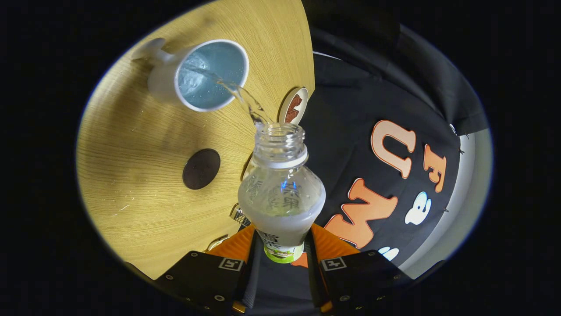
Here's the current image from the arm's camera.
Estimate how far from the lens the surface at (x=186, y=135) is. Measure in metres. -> 0.219
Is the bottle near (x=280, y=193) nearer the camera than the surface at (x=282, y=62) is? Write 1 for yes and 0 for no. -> 1
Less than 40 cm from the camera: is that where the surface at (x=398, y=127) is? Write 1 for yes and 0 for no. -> 0
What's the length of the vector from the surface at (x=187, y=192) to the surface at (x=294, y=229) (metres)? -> 0.316
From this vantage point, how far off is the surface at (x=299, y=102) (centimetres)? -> 53.2
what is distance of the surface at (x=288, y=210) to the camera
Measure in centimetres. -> 7.9
